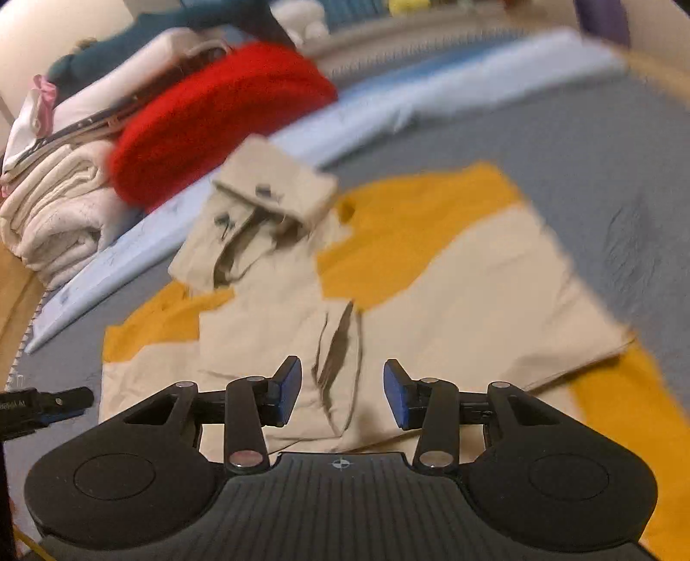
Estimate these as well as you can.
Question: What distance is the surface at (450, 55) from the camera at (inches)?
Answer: 27.3 inches

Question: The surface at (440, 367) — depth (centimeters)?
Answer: 22.5 centimeters

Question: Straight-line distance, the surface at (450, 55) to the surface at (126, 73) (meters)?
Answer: 0.866 meters

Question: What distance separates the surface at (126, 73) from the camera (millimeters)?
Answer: 538 millimeters

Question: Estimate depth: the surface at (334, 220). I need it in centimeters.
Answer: 35.8 centimeters

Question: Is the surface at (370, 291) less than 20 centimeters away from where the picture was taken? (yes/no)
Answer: No

